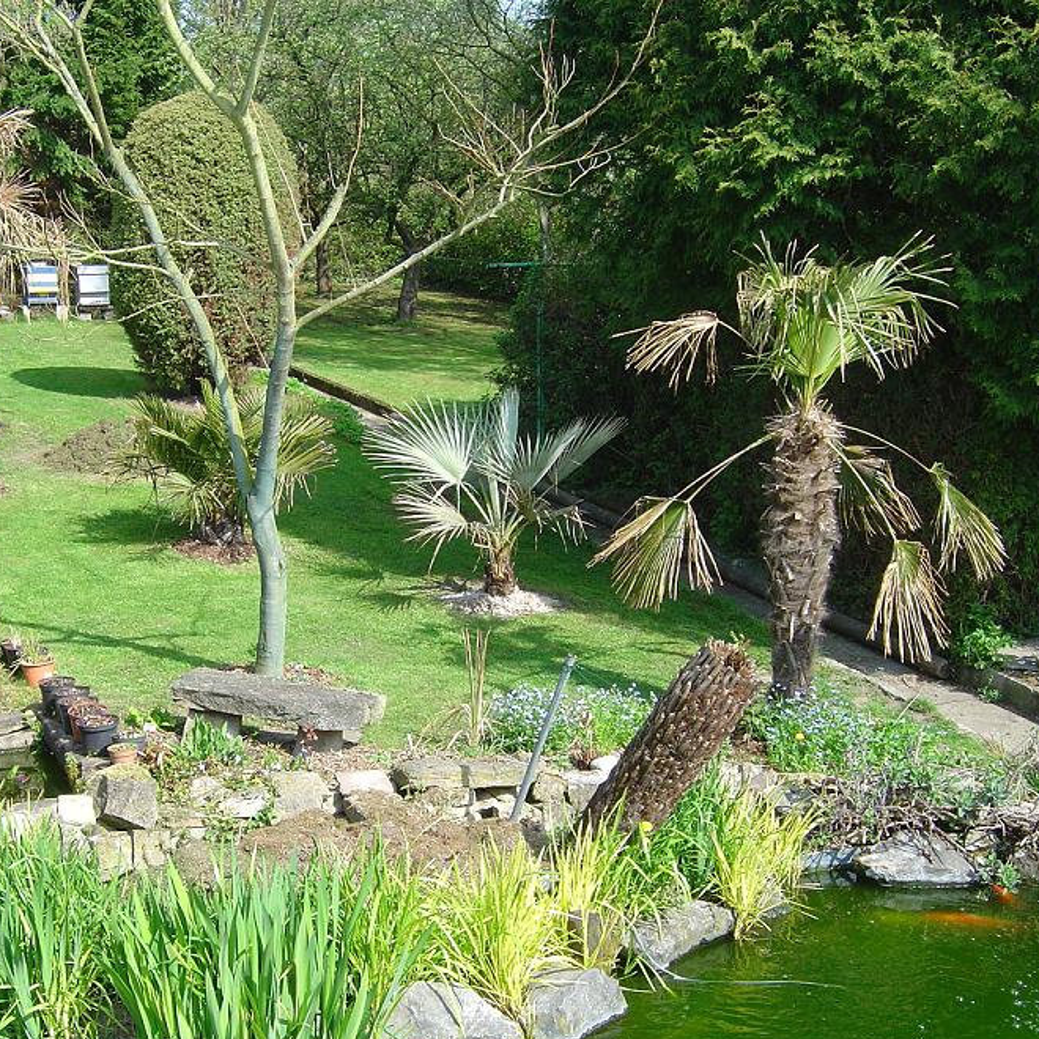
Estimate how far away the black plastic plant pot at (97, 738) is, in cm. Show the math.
Endpoints: (76, 736), (117, 735)
True size ~ 21.9 cm
Apparent size = sqrt((117 - 76)**2 + (736 - 735)**2) = 41 px
Focal length ~ 1510 px
Depth = focal length * true size / apparent size = 1510 * 21.9 / 41 = 806.6 cm
